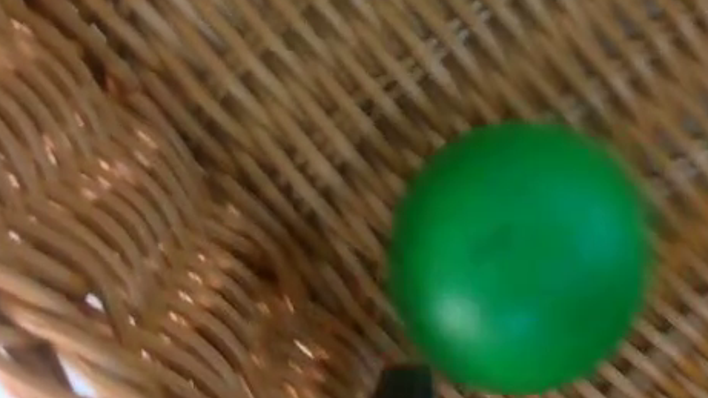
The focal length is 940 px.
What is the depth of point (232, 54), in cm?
17.1
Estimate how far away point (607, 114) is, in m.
0.180
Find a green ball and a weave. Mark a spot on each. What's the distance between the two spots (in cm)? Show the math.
Green ball: pixel (519, 254), depth ≈ 14.9 cm
Weave: pixel (232, 11), depth ≈ 17.0 cm
Offset across the image ≈ 6.5 cm
Depth offset = 17.0 - 14.9 = 2.1 cm
Straight-line distance = √(offset across the image² + depth offset²) = √(6.5² + 2.1²) = 6.8 cm
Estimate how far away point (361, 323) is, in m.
0.180
